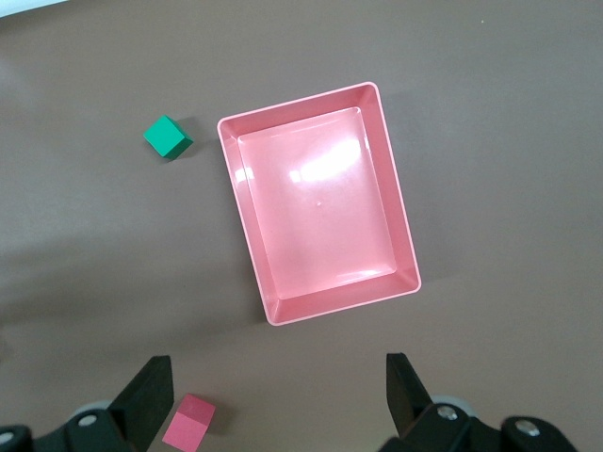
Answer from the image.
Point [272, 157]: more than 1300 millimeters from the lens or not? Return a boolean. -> False
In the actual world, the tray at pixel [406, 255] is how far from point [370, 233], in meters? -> 0.083 meters
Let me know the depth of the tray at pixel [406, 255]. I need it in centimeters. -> 57.9 centimeters
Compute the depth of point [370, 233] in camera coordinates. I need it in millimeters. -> 639 millimeters
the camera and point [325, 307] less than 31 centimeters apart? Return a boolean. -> False
